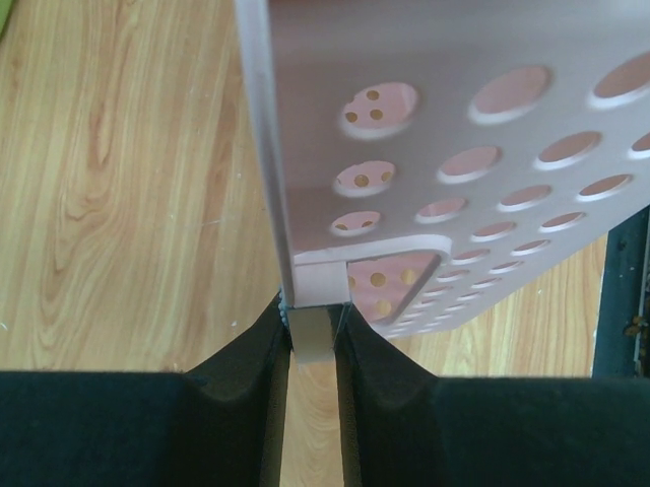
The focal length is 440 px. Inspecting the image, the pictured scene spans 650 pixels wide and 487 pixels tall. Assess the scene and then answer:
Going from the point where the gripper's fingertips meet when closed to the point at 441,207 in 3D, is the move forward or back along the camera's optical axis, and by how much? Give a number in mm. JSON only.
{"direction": "back", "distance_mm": 54}

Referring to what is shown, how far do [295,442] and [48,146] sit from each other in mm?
282

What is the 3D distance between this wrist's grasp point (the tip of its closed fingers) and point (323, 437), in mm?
178

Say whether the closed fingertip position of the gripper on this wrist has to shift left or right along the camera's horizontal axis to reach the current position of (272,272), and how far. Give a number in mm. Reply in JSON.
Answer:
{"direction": "left", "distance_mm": 32}

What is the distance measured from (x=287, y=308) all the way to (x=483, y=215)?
0.179 feet

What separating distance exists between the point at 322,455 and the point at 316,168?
26.8 centimetres

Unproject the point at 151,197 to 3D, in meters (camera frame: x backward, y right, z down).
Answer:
(-0.314, -0.125, -0.033)

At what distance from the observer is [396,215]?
92 millimetres

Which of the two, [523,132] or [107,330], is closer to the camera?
[523,132]

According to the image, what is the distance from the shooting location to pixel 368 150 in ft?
0.22

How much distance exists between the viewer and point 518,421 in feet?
0.10

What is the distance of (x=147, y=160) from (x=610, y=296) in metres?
0.33

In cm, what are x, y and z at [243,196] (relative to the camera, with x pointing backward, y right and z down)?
(-30.9, -5.8, -3.3)

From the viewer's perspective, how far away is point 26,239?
1.044 ft

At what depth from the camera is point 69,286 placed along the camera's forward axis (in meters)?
0.31

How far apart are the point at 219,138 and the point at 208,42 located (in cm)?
7.4

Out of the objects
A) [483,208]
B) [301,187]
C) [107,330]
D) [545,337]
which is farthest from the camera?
[107,330]

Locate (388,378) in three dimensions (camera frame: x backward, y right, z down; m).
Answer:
(-0.079, 0.011, 0.024)

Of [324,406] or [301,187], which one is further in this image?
[324,406]

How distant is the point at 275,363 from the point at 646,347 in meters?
0.29

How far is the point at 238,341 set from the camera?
0.324 ft

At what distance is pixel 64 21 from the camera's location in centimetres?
33.2

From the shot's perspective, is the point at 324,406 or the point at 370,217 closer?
the point at 370,217

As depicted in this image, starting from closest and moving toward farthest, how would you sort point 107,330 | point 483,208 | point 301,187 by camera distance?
point 301,187 → point 483,208 → point 107,330

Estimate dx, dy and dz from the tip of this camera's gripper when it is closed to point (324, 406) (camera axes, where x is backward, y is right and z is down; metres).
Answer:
(-0.143, 0.004, 0.089)

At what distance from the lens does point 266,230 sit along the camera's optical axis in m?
0.31

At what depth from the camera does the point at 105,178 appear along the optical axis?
12.51 inches
